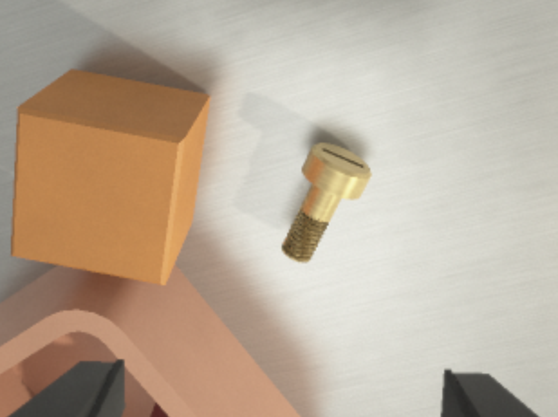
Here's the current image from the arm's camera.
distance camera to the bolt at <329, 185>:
24.9 cm
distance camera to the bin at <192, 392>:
25.5 cm
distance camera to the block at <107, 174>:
22.4 cm
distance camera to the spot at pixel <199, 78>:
26.1 cm
